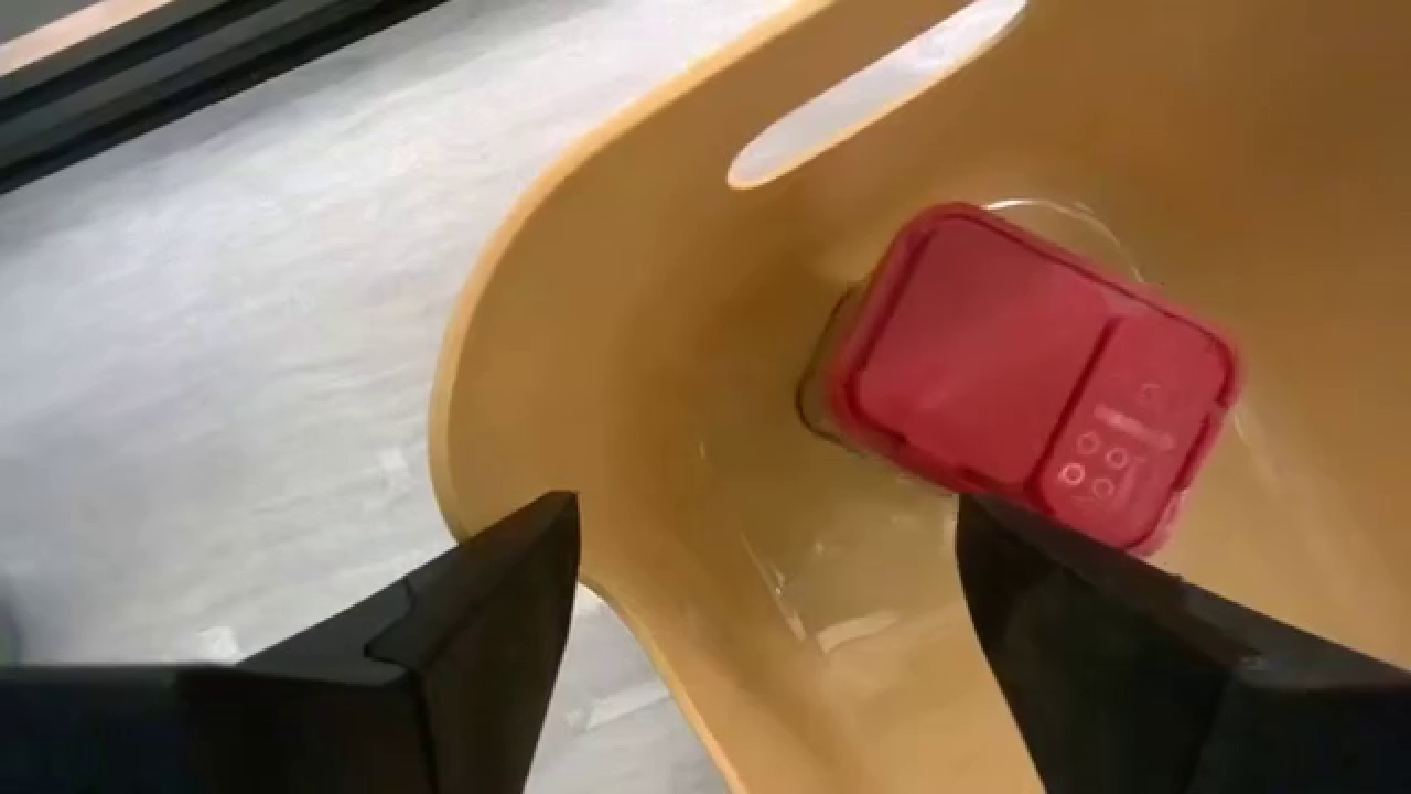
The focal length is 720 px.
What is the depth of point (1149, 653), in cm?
6.6
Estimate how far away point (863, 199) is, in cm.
17.9
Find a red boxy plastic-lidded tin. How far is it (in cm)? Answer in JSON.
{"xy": [1037, 387], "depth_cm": 12.5}
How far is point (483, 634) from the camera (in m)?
0.071
